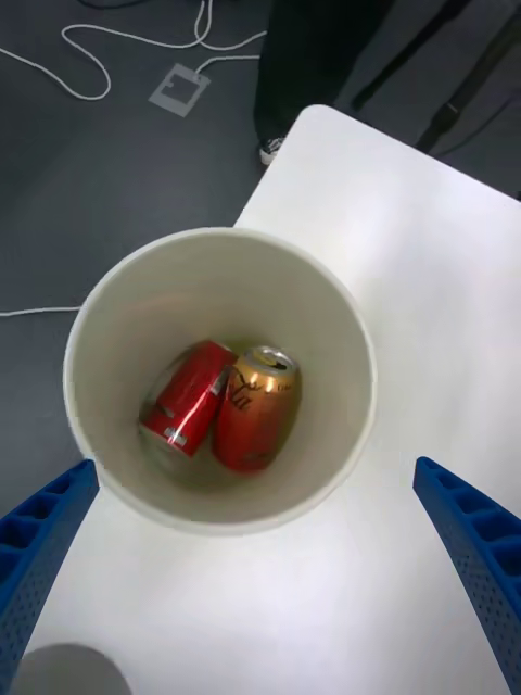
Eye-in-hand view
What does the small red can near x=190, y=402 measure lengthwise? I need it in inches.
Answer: 4.6 in or so.
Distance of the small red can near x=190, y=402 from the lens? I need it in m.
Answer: Roughly 0.439 m.
